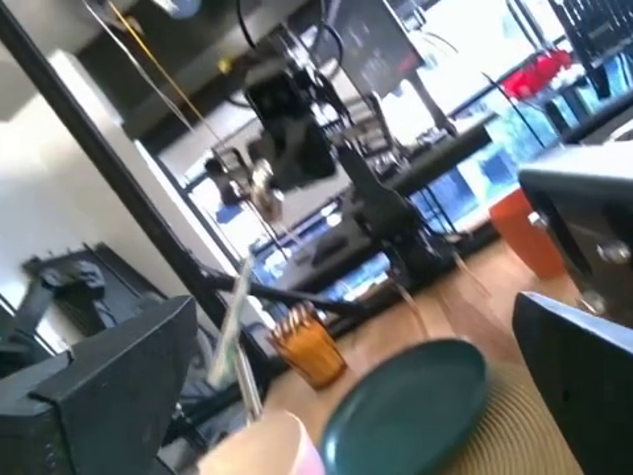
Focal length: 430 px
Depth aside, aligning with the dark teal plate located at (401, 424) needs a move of 76 millimeters right and 280 millimeters down.
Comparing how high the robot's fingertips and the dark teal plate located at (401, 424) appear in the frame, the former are higher.
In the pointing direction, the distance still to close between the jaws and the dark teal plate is 254 millimeters.
